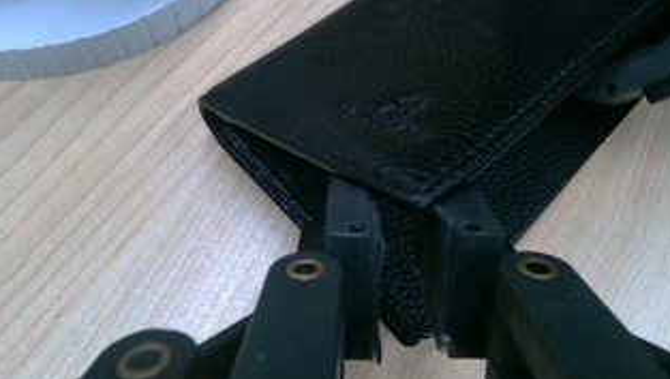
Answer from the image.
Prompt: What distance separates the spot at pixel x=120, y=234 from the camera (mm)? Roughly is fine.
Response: 141 millimetres

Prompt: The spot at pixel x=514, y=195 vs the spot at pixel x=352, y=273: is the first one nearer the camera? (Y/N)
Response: N

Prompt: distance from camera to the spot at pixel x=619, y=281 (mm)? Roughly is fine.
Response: 150 millimetres

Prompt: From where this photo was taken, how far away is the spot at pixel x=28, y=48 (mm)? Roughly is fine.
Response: 145 millimetres

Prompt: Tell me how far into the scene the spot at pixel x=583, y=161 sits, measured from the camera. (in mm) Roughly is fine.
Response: 157 millimetres

